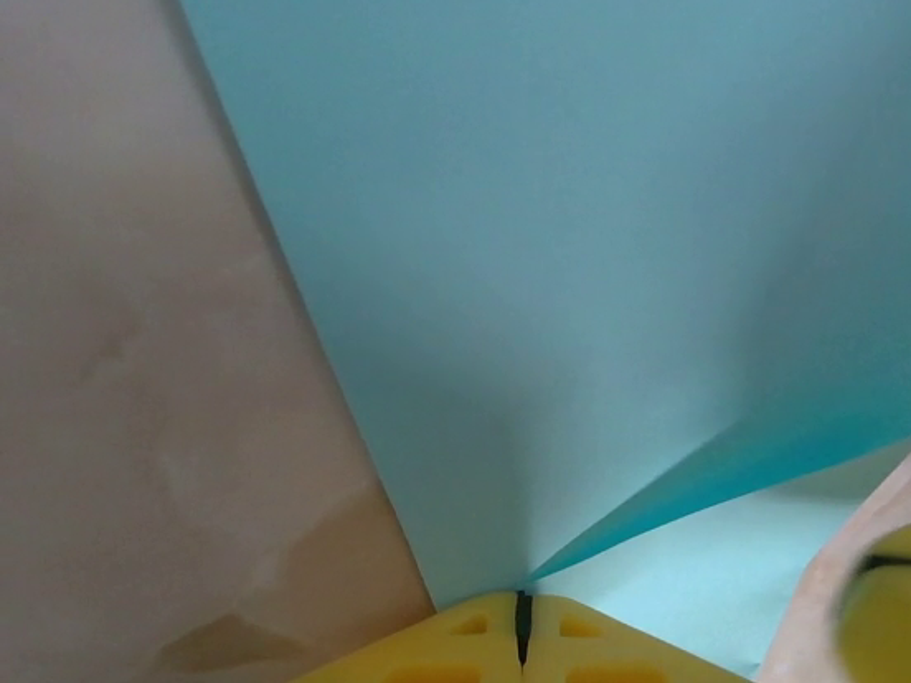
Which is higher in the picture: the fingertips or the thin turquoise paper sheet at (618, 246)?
the thin turquoise paper sheet at (618, 246)
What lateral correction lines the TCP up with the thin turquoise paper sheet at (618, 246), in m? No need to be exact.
right: 0.01
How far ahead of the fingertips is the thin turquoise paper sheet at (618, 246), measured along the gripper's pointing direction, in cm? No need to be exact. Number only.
1
